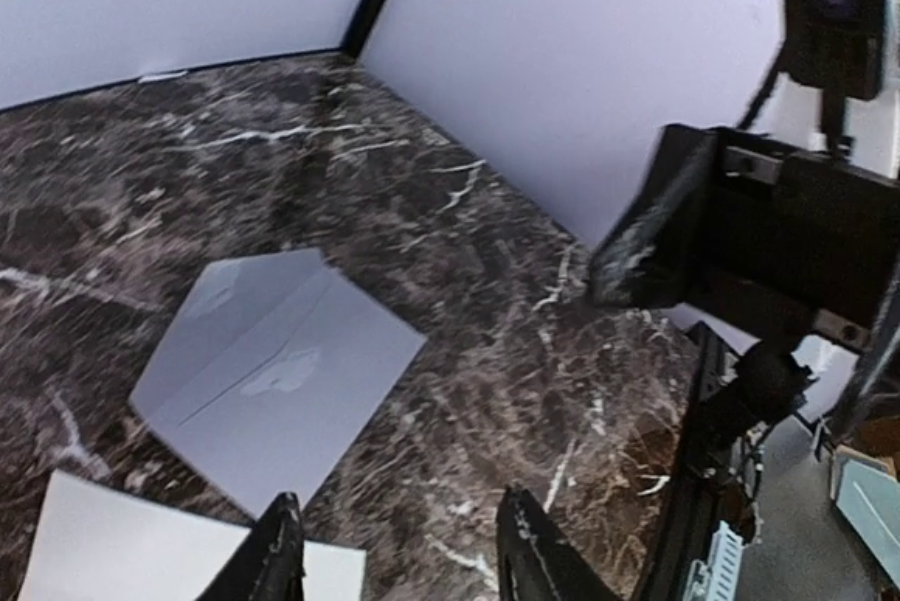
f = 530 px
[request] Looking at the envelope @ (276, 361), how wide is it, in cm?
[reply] 15.2
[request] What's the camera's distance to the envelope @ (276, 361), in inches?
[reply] 14.6
